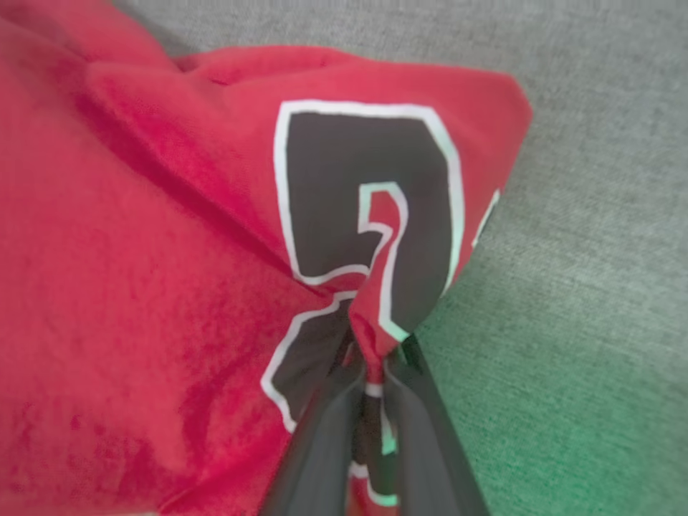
What's the camera depth reading for the point at (631, 219)?
Answer:
8.8 centimeters
The point at (504, 44) — depth?
Answer:
10.1 centimeters
If you measured straight from the point at (522, 22) to the point at (656, 107) with a ruler, what would you get?
Answer:
4.5 centimeters
Tell me the distance between the camera and the point at (656, 107).
Answer:
8.9 centimeters
Quick check: how far is the point at (631, 219) from the point at (527, 64)?
Answer:
5.3 centimeters
What's the z-distance of the point at (468, 298) from the camera?
Answer:
9.9 centimeters
Taking 8 centimeters as the threshold, is the point at (527, 64) beyond it from the camera? Answer yes or no.
Answer:
yes
Can you tell how far the point at (522, 22) is from the camera?
Answer:
10.0 centimeters
